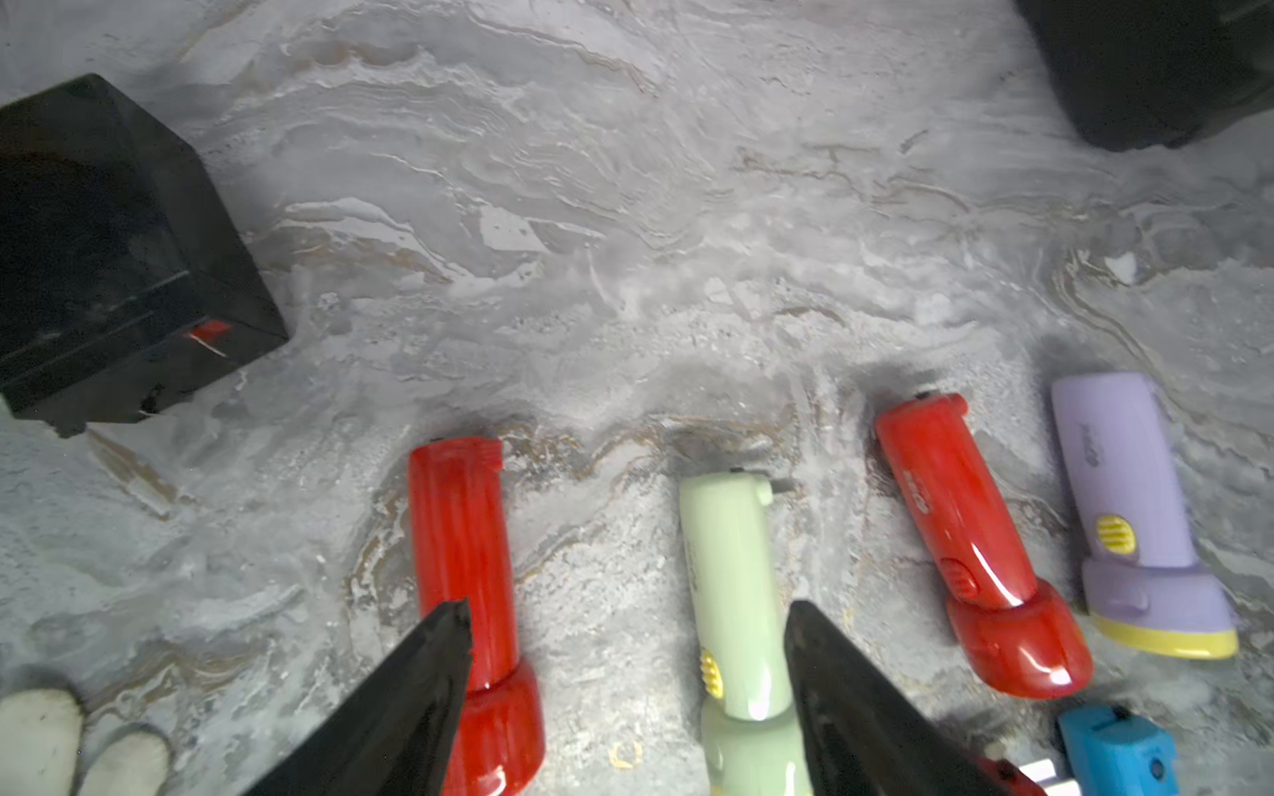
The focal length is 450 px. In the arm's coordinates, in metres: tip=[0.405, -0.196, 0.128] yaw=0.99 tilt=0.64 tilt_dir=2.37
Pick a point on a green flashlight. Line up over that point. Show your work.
Green flashlight: pixel (730, 585)
Spot straight below the gripper: (594, 532)
Error right in the image: about 0.054 m
Error up in the image: about -0.017 m
Image right, in the arm's axes = (cos(yaw), sin(yaw)) = (cos(0.99), sin(0.99)) = (0.549, 0.836)
Image up, in the arm's axes = (-sin(yaw), cos(yaw)) = (-0.836, 0.549)
Move = error right * image right + error up * image up = 0.054 * (0.549, 0.836) + (-0.017) * (-0.836, 0.549) = (0.044, 0.036) m
Target = tip + move = (0.405, -0.196) + (0.044, 0.036) = (0.449, -0.160) m
Length of the move = sqrt(0.044^2 + 0.036^2) = 0.057 m
Lined up already (within 0.02 m)? 0.057 >= 0.02, so no
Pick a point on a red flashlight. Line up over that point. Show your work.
Red flashlight: pixel (461, 524)
Spot straight below the gripper: (594, 532)
Error right in the image: about -0.054 m
Error up in the image: about 0.009 m
Image right, in the arm's axes = (cos(yaw), sin(yaw)) = (cos(0.99), sin(0.99)) = (0.549, 0.836)
Image up, in the arm's axes = (-sin(yaw), cos(yaw)) = (-0.836, 0.549)
Move = error right * image right + error up * image up = -0.054 * (0.549, 0.836) + 0.009 * (-0.836, 0.549) = (-0.037, -0.040) m
Target = tip + move = (0.405, -0.196) + (-0.037, -0.040) = (0.368, -0.236) m
Length of the move = sqrt((-0.037)^2 + (-0.040)^2) = 0.054 m
Lined up already (within 0.02 m)? 0.054 >= 0.02, so no
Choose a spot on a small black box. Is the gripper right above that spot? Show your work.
Small black box: pixel (117, 261)
Spot straight below the gripper: (594, 532)
Error right in the image: about -0.170 m
Error up in the image: about 0.097 m
Image right, in the arm's axes = (cos(yaw), sin(yaw)) = (cos(0.99), sin(0.99)) = (0.549, 0.836)
Image up, in the arm's axes = (-sin(yaw), cos(yaw)) = (-0.836, 0.549)
Move = error right * image right + error up * image up = -0.170 * (0.549, 0.836) + 0.097 * (-0.836, 0.549) = (-0.174, -0.089) m
Target = tip + move = (0.405, -0.196) + (-0.174, -0.089) = (0.231, -0.285) m
Length of the move = sqrt((-0.174)^2 + (-0.089)^2) = 0.195 m
Lined up (within 0.02 m)? 0.195 >= 0.02, so no
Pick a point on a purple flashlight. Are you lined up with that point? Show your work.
Purple flashlight: pixel (1124, 495)
Spot straight below the gripper: (594, 532)
Error right in the image: about 0.257 m
Error up in the image: about 0.012 m
Image right, in the arm's axes = (cos(yaw), sin(yaw)) = (cos(0.99), sin(0.99)) = (0.549, 0.836)
Image up, in the arm's axes = (-sin(yaw), cos(yaw)) = (-0.836, 0.549)
Move = error right * image right + error up * image up = 0.257 * (0.549, 0.836) + 0.012 * (-0.836, 0.549) = (0.131, 0.221) m
Target = tip + move = (0.405, -0.196) + (0.131, 0.221) = (0.536, 0.025) m
Length of the move = sqrt(0.131^2 + 0.221^2) = 0.257 m
Lined up (within 0.02 m)? 0.257 >= 0.02, so no
